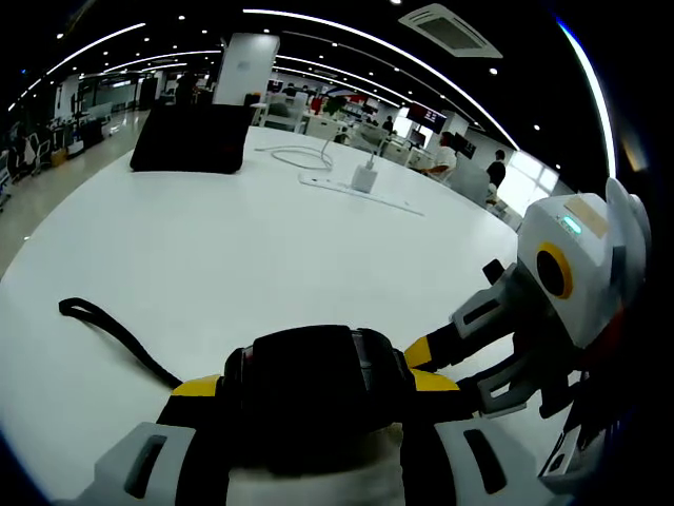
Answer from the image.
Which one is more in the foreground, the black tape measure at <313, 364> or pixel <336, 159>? The nearer one is the black tape measure at <313, 364>.
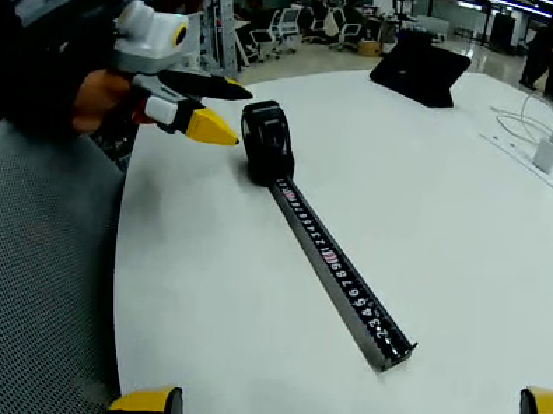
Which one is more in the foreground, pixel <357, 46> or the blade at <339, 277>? The nearer one is the blade at <339, 277>.
